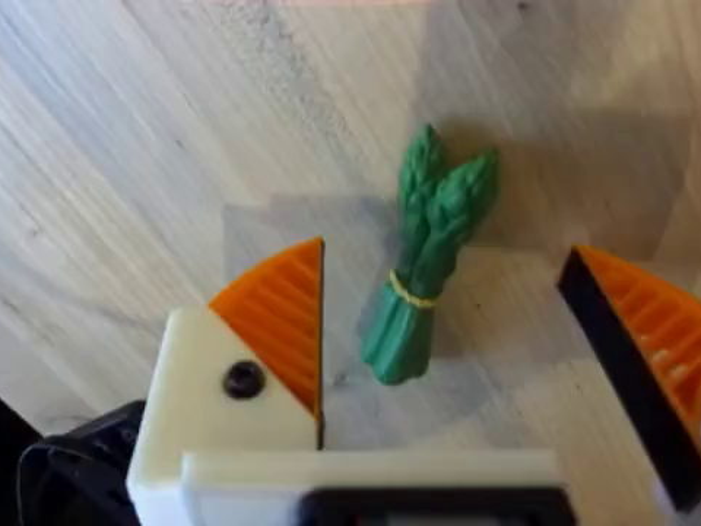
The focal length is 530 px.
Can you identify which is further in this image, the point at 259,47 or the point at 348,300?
the point at 348,300

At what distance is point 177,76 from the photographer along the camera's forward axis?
0.183 m

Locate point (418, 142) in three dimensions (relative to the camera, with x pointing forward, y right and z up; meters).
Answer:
(0.179, 0.022, 0.040)

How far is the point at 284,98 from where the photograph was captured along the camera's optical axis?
185mm

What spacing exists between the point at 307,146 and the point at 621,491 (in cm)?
20.7

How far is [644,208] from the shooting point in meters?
0.197

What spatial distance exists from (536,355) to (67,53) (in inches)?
8.30

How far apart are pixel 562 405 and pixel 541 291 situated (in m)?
0.055

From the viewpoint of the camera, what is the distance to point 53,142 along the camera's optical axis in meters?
0.192

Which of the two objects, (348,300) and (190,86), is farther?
(348,300)

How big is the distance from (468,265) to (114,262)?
0.462 feet

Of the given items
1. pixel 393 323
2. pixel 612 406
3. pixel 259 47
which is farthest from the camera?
pixel 612 406

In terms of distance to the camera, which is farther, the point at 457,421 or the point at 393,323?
the point at 457,421

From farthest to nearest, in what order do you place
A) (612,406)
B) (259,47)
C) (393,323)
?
(612,406) → (393,323) → (259,47)

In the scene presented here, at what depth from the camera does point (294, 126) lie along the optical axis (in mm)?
188

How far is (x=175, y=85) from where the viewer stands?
18.4cm

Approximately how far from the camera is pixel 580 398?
22.9cm

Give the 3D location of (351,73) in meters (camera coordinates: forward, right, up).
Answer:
(0.181, 0.000, 0.064)

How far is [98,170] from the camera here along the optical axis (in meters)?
0.196

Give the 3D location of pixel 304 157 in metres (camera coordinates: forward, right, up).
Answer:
(0.192, -0.017, 0.038)

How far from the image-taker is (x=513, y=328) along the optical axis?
8.56 inches

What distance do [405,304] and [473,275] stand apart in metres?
0.033

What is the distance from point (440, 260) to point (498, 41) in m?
0.074
